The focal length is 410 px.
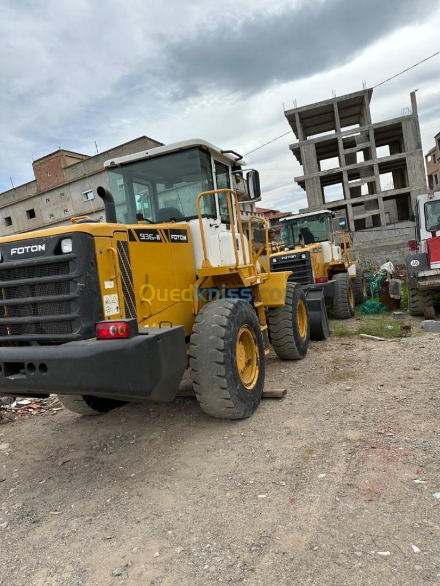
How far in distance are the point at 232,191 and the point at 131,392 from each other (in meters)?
2.76

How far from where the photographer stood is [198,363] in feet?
12.8

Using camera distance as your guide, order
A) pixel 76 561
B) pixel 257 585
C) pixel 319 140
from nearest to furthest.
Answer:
pixel 257 585
pixel 76 561
pixel 319 140

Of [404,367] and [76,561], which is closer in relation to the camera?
[76,561]

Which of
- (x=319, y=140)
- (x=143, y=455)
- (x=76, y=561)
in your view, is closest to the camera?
(x=76, y=561)

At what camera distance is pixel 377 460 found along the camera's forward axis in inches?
124

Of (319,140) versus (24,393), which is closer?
(24,393)

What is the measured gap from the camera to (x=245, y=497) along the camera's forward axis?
293 centimetres

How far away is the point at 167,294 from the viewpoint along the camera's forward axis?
416 cm

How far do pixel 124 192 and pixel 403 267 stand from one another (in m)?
17.5

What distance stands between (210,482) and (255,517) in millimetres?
613

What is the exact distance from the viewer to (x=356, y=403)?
14.3 feet

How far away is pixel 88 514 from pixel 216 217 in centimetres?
322

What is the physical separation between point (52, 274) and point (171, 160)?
2.12 m

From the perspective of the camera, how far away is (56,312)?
328 cm

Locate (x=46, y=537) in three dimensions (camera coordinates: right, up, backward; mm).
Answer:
(-1173, -1659, -2801)

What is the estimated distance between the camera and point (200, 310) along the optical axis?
4230 millimetres

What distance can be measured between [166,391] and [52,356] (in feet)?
2.93

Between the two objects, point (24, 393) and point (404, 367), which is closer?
point (24, 393)

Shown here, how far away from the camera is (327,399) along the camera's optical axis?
15.2ft

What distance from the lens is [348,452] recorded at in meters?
3.34

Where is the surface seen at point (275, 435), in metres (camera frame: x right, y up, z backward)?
(0.52, -1.33, -3.84)

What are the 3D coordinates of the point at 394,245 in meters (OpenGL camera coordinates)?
(8.51, 2.32, -20.20)
